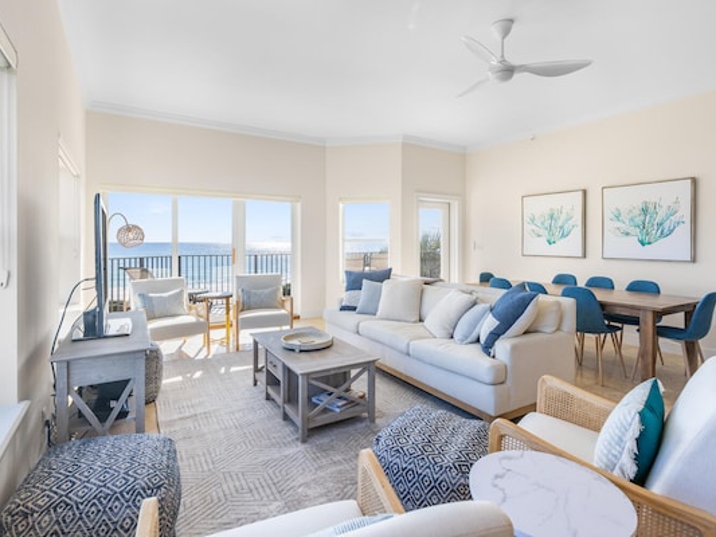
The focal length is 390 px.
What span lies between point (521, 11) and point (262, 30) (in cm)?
197

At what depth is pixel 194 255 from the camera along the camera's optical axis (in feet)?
18.8

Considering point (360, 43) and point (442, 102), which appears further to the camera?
point (442, 102)

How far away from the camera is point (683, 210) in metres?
4.24

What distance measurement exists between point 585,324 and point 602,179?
239 centimetres

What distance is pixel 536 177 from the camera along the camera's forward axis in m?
5.74

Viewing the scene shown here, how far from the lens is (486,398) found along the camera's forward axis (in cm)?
255

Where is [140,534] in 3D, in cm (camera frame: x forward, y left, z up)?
(91, 51, -62)

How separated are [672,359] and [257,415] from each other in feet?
14.3

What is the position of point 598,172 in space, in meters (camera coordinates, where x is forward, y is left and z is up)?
(5.01, -3.10, 1.24)

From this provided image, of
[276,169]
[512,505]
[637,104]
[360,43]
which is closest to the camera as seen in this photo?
[512,505]

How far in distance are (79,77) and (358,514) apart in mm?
4714

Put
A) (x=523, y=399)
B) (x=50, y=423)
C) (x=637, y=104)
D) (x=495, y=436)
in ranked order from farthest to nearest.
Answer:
(x=637, y=104), (x=523, y=399), (x=50, y=423), (x=495, y=436)

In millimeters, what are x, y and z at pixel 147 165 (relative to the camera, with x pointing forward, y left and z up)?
(5005, 2686, 1310)

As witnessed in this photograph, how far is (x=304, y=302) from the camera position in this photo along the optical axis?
625 centimetres

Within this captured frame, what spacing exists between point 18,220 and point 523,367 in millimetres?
2849

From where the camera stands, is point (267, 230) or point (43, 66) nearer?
point (43, 66)

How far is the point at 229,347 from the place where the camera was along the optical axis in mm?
4584

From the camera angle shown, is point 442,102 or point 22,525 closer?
point 22,525

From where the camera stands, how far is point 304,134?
5.98m

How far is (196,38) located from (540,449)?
3.75 meters

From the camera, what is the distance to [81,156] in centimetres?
425

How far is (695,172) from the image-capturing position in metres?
4.17
